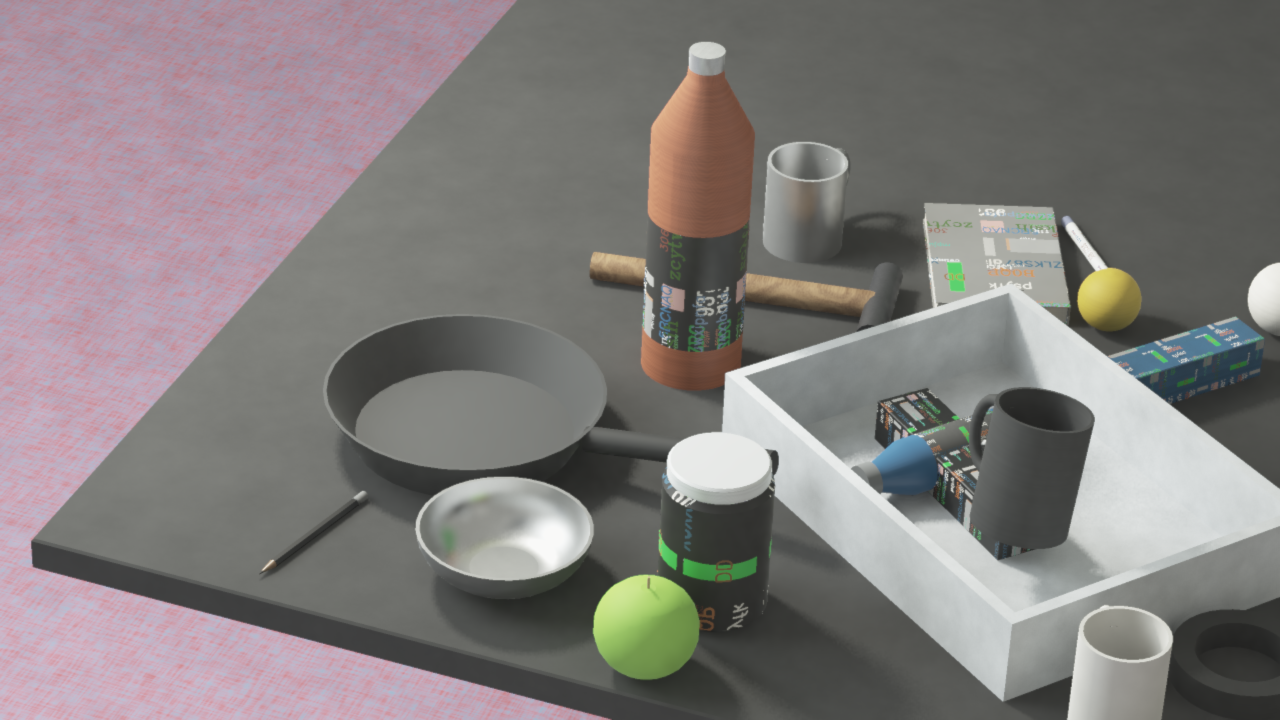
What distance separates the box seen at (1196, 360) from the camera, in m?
About 3.18 metres.
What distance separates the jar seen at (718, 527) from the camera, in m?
About 2.83 metres.
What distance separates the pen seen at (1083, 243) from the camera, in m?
About 3.40 metres.
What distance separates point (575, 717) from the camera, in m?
About 4.07 metres.
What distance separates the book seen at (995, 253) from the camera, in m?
About 3.36 metres.
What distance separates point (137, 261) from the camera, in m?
About 4.85 metres.
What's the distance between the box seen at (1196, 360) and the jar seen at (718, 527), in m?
About 0.57 metres.
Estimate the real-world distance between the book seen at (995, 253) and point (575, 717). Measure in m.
About 0.95 metres.
